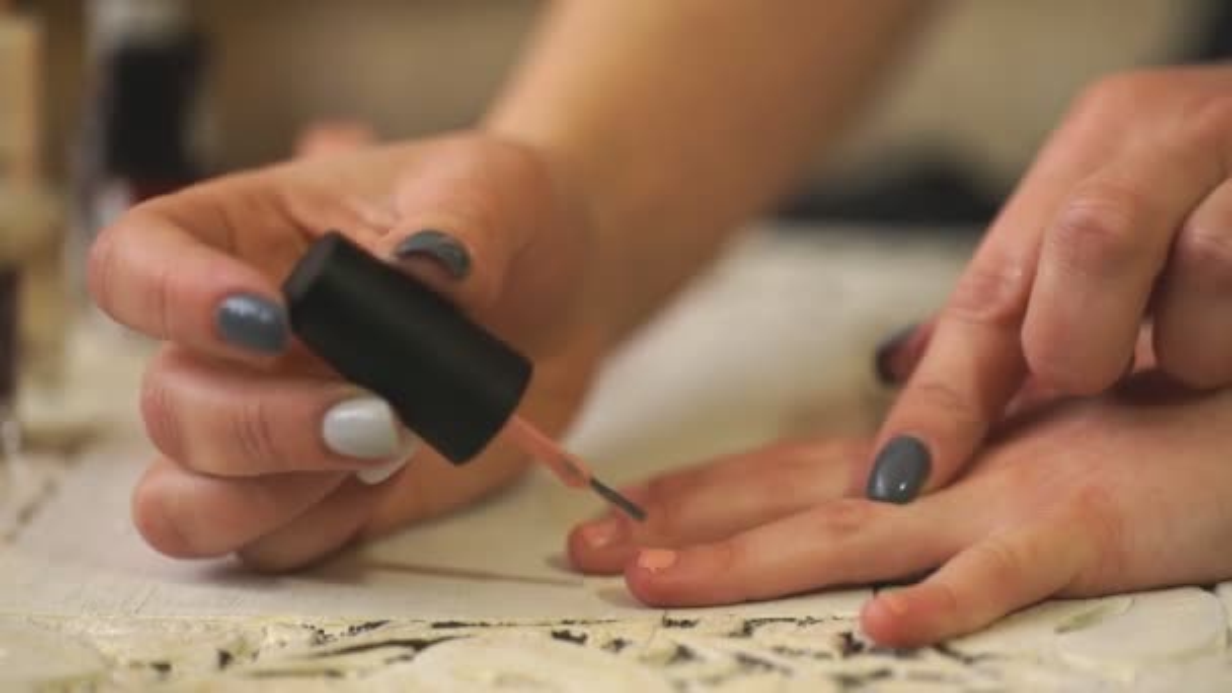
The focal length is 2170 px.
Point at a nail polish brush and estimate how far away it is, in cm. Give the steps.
Location: (424, 357)
Opposite edges: (298, 264), (643, 519)
Size in the image = √((643 - 298)² + (519 - 264)²) = 429 px
Actual size ≈ 6.3 cm
Depth = focal length · actual size / size in the image = 2170 · 6.3 / 429 = 31.9 cm
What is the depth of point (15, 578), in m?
0.357
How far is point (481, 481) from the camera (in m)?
0.399
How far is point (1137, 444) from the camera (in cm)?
34.9
